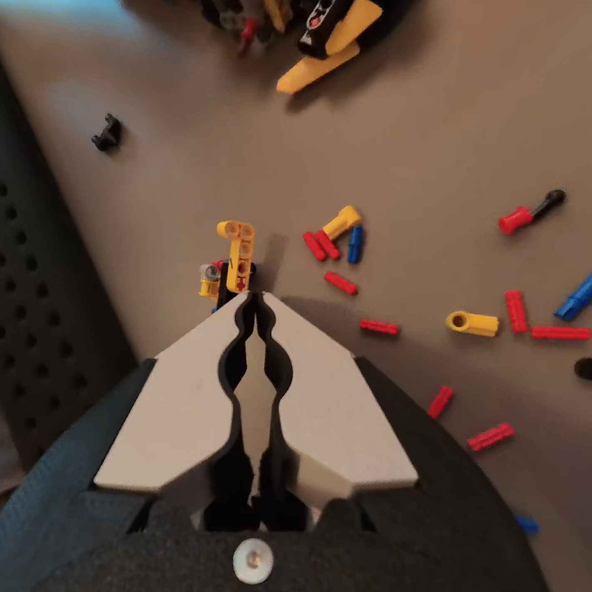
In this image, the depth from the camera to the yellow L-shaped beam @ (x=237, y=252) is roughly 0.14 metres.
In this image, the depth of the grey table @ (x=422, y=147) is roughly 0.16 metres.
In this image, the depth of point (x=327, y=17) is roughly 0.15 metres.
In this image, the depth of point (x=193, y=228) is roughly 0.19 metres.
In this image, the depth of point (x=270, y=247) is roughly 0.17 metres.
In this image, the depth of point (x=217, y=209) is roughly 0.18 metres.
